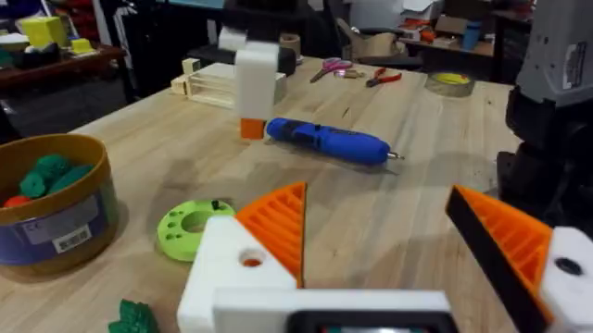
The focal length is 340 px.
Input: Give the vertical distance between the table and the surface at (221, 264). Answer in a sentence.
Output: Relative to the table, the height of the surface at (221, 264) is 200 mm.
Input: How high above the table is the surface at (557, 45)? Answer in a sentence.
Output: The surface at (557, 45) is 209 mm above the table.
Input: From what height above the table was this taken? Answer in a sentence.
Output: The camera is 285 mm above the table.
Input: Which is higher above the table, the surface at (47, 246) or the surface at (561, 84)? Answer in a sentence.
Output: Of the surface at (47, 246) and the surface at (561, 84), the surface at (561, 84) is higher.
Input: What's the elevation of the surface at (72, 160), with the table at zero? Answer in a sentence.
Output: Measured up from the table, the surface at (72, 160) is at 67 mm.
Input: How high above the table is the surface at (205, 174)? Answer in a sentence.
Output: Relative to the table, the height of the surface at (205, 174) is 0 mm.
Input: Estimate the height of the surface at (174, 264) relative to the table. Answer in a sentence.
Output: Relative to the table, the height of the surface at (174, 264) is 0 mm.
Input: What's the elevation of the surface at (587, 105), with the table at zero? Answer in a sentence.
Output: Relative to the table, the height of the surface at (587, 105) is 155 mm.
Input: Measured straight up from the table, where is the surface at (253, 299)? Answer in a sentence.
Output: Measured up from the table, the surface at (253, 299) is at 210 mm.
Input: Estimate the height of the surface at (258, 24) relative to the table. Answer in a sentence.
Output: Measured up from the table, the surface at (258, 24) is at 234 mm.
